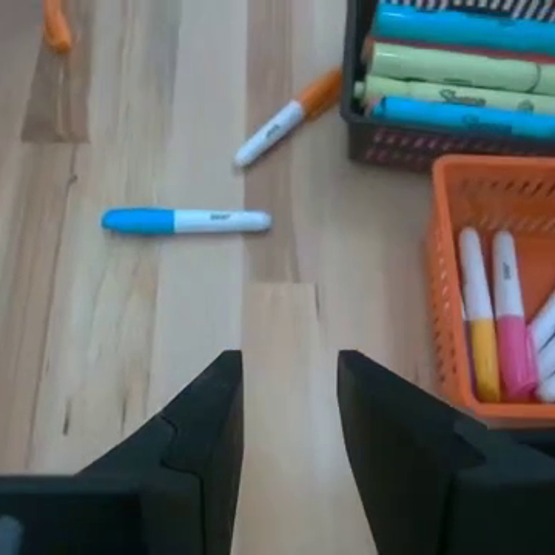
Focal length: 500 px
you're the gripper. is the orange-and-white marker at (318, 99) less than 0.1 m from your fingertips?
nope
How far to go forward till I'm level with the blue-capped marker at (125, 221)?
0.158 m
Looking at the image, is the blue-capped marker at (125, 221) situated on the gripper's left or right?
left
